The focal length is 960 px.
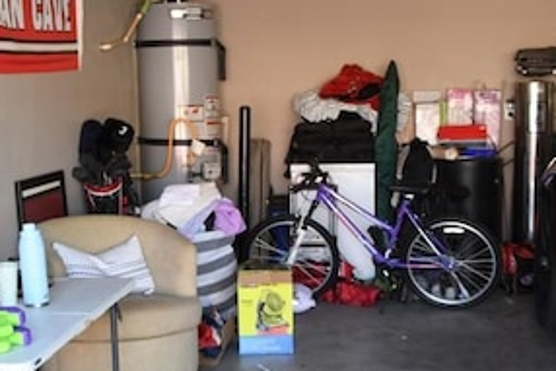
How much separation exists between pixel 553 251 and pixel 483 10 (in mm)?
2854

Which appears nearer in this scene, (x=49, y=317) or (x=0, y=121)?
(x=49, y=317)

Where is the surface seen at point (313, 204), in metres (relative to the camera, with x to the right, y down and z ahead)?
(0.21, 0.12, 5.74)

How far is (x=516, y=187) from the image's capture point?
6534mm

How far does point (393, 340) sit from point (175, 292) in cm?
140

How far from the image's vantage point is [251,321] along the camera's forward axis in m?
4.67

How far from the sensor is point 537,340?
16.2 feet

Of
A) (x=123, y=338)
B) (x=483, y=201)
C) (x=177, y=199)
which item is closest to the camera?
(x=123, y=338)

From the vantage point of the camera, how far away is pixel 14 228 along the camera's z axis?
432 cm

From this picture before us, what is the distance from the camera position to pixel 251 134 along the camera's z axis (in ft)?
22.7

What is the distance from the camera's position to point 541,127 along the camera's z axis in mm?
6385

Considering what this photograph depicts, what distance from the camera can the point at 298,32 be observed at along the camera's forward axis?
6821mm

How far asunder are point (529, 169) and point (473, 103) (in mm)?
657

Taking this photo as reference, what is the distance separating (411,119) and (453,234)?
1311mm

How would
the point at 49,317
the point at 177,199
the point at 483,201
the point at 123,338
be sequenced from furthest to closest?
1. the point at 483,201
2. the point at 177,199
3. the point at 123,338
4. the point at 49,317

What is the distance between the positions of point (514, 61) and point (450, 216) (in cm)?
147

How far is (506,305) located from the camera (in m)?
5.69

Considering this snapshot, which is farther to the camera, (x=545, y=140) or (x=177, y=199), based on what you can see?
(x=545, y=140)

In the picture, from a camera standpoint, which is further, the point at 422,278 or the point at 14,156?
the point at 422,278

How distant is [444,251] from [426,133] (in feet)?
4.44

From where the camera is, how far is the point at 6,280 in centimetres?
319

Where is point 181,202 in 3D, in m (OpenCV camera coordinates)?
(-0.50, 0.09, 4.93)

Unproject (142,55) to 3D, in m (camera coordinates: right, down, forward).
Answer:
(-0.85, -0.82, 6.07)
